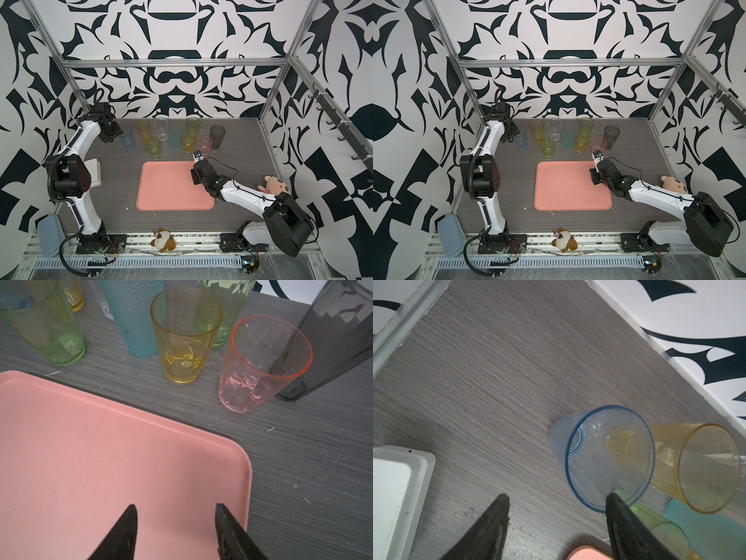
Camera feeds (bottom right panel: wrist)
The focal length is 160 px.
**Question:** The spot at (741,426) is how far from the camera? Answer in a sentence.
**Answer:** It's about 39.6 cm away.

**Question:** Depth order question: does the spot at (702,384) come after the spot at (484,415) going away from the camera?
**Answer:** Yes

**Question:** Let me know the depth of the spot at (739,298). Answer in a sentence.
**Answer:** It's 21.7 cm away.

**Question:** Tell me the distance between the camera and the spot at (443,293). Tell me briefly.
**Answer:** Around 21.7 cm.

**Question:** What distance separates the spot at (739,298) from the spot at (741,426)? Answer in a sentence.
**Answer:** The distance is about 32.1 cm.

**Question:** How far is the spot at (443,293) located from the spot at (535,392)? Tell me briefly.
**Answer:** Close to 18.5 cm.

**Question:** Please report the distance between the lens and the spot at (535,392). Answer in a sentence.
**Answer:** The camera is 25.3 cm from the spot at (535,392).

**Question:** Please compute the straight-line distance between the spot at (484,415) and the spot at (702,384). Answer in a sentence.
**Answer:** It's about 46.9 cm.

